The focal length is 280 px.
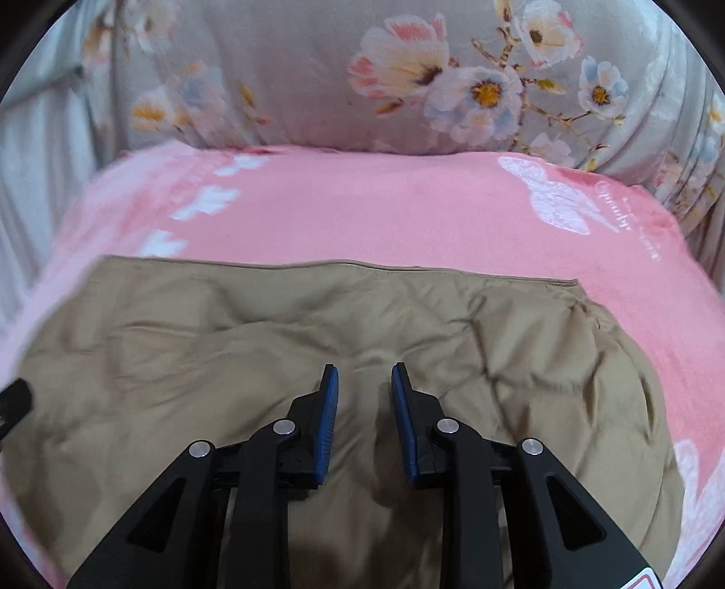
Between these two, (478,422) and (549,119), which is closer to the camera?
(478,422)

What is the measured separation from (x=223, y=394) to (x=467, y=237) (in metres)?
0.281

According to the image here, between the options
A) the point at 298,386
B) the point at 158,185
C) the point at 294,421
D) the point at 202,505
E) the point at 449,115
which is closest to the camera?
the point at 202,505

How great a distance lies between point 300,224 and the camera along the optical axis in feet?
1.070

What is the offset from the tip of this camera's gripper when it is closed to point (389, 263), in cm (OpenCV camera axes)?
(2.4, -7.6, 14.3)

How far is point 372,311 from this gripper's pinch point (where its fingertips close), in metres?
0.033

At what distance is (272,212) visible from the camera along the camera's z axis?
0.351 m

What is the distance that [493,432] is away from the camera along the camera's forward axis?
0.086 meters

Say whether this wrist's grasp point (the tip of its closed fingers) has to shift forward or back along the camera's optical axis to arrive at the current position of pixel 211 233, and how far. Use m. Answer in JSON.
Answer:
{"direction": "forward", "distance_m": 0.197}

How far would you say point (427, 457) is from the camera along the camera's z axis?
0.065 m

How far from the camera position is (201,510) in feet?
0.137

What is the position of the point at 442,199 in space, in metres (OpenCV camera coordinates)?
(0.105, -0.142, 0.353)

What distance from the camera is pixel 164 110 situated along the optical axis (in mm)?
411

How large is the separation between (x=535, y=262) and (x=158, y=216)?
56.5 centimetres

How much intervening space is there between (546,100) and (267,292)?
2.128 ft

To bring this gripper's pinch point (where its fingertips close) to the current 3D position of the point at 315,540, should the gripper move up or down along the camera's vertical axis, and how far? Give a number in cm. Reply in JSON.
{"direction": "down", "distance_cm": 4.4}

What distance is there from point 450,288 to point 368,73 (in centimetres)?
45.6

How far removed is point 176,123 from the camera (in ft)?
1.476

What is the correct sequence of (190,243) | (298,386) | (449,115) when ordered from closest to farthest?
(298,386), (190,243), (449,115)

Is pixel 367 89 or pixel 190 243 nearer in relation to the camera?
pixel 190 243

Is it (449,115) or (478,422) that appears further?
(449,115)

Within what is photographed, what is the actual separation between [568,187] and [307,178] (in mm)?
528

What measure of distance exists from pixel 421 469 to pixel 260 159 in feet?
1.948

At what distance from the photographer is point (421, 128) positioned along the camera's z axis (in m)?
0.468

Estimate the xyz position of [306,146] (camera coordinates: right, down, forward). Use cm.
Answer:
(-12.6, -34.4, 53.3)

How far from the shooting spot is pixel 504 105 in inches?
16.10

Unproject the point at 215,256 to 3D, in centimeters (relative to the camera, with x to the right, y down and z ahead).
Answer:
(-17.2, -5.5, 28.9)
